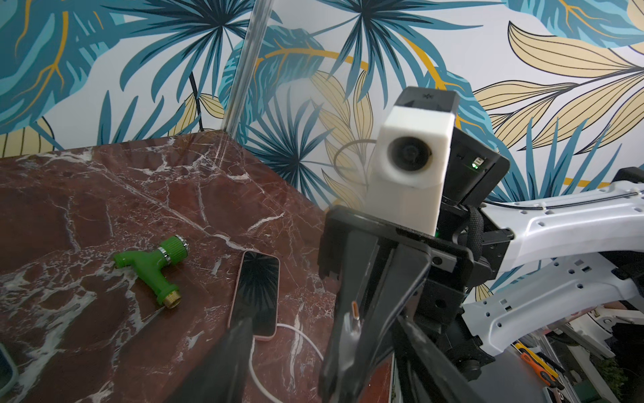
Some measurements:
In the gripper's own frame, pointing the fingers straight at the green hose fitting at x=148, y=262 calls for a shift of 24.7 cm to the left and 13.1 cm down.
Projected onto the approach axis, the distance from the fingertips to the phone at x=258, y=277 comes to 24.4 cm.
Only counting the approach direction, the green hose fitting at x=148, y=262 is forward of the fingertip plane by 18.7 cm.
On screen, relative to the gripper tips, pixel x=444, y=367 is lower.
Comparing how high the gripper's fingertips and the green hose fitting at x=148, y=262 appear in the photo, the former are lower.
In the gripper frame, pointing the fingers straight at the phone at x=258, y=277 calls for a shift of 11.4 cm to the left and 21.4 cm down.
